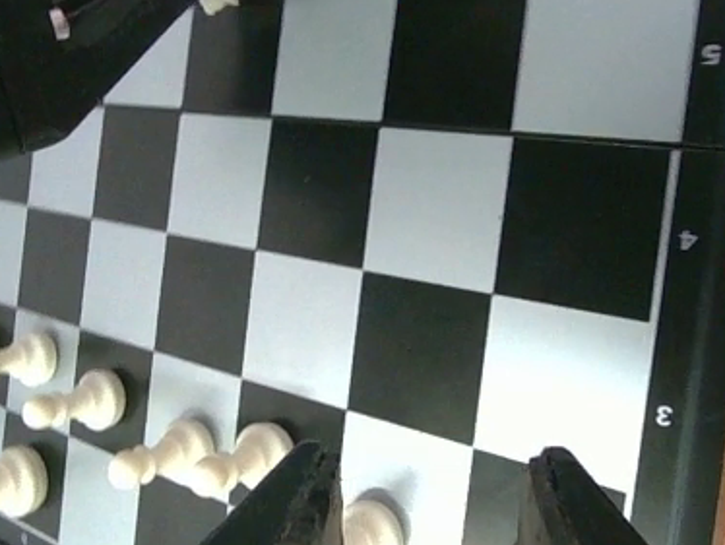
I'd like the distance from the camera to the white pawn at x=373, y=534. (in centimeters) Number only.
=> 16.3
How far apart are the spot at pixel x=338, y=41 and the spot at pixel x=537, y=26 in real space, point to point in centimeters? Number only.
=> 4.9
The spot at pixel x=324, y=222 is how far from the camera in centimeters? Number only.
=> 17.5
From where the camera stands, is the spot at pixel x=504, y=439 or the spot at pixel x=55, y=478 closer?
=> spot at pixel x=504, y=439
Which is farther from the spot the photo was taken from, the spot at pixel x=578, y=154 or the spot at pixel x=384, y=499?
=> spot at pixel x=384, y=499
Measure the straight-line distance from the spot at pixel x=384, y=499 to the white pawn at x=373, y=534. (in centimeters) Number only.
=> 0.8
